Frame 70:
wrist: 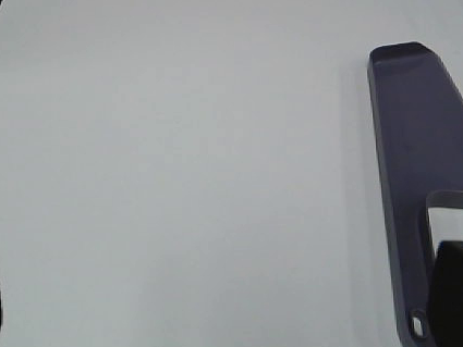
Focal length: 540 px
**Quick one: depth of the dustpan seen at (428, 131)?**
about 19.5in

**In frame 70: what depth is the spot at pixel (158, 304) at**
about 15.6in

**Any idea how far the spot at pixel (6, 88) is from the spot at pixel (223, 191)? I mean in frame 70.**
about 10.0in

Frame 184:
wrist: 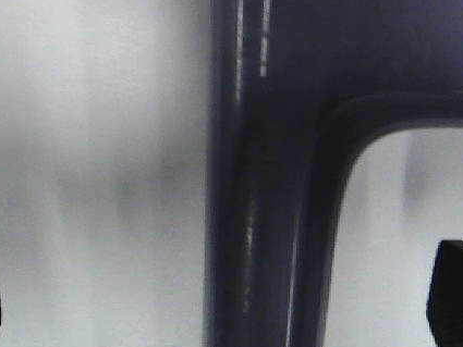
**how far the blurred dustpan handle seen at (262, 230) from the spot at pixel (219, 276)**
about 0.8in

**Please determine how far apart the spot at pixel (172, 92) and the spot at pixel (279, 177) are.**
about 1.5in

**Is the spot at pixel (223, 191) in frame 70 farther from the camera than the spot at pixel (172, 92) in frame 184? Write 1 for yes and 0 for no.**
1

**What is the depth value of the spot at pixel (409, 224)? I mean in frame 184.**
about 6.4in

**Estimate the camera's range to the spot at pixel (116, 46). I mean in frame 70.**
about 22.6in

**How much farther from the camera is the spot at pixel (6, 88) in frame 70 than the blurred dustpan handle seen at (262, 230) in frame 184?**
14.7in

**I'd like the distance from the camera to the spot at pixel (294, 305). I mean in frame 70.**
about 15.6in

